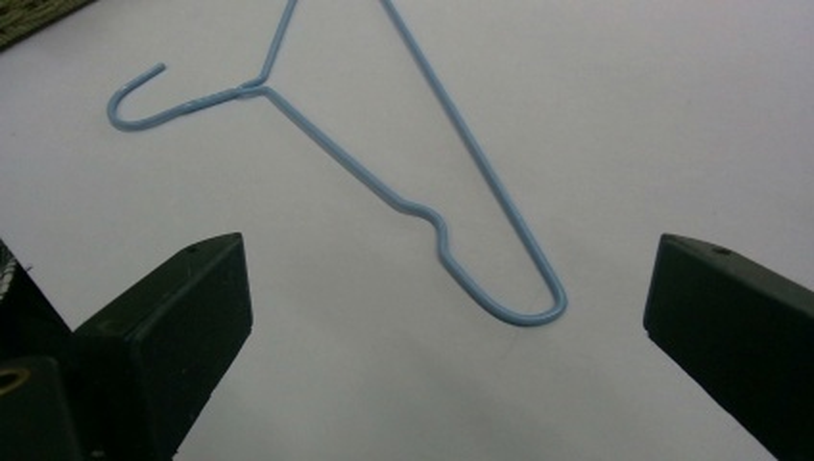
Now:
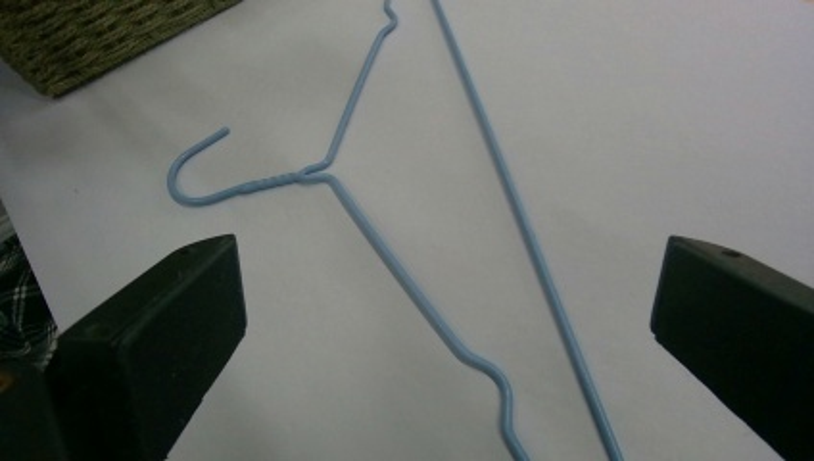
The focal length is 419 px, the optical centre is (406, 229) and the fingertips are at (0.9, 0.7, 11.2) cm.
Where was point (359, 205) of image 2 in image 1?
[296, 107]
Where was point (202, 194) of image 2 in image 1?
[143, 117]
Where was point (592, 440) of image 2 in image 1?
[520, 252]
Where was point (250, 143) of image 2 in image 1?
[187, 73]
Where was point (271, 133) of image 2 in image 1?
[207, 63]
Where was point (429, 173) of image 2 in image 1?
[357, 75]
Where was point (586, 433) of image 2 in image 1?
[514, 247]
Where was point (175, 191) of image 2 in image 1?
[116, 120]
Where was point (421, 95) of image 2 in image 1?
[345, 15]
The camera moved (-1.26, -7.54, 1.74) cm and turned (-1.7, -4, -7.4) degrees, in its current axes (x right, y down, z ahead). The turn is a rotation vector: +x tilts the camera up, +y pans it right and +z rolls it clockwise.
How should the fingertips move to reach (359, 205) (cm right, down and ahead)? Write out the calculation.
Match in image 1: (296, 107)
Lens distortion: small
Without the rotation = (296, 107) rotated by (1.7, 4, 7.4) degrees = (343, 84)
Parallax in y = 84 - 205 = -121 px
Pixels from centre = 84 - 229 = -145 px
Depth = (focal length × move down - pixels from centre × move ahead) / parallax = (419 × (-7.54) - (-145) × 1.74) / (-121) = (-3159.26 - (-252.3)) / (-121) = -2906.96 / (-121) = 24.0 cm
Right of the camera = (x - centre x) × depth / focal length = (359 - 406) × 24.0 / 419 = -2.7 cm
Down from the camera = (y - centre y) × depth / focal length = (205 - 229) × 24.0 / 419 = -1.4 cm
Offset = (right, down, depth) - fingertips = (-2.7, -1.4, 24.0) - (0.9, 0.7, 11.2) = (-3.6, -2.1, 12.8) cm
If I closed now, would that point be between the fingertips? no
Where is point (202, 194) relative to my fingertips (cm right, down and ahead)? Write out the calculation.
Match in image 1: (143, 117)
Lens distortion: small
Without the rotation = (143, 117) rotated by (1.7, 4, 7.4) degrees = (196, 78)
Parallax in y = 78 - 194 = -116 px
Pixels from centre = 78 - 229 = -151 px
Depth = (focal length × move down - pixels from centre × move ahead) / parallax = (419 × (-7.54) - (-151) × 1.74) / (-116) = (-3159.26 - (-262.74)) / (-116) = -2896.52 / (-116) = 25.0 cm
Right of the camera = (x - centre x) × depth / focal length = (202 - 406) × 25.0 / 419 = -12.2 cm
Down from the camera = (y - centre y) × depth / focal length = (194 - 229) × 25.0 / 419 = -2.1 cm
Offset = (right, down, depth) - fingertips = (-12.2, -2.1, 25.0) - (0.9, 0.7, 11.2) = (-13.1, -2.8, 13.8) cm
If I closed now, would that point be between the fingertips? no
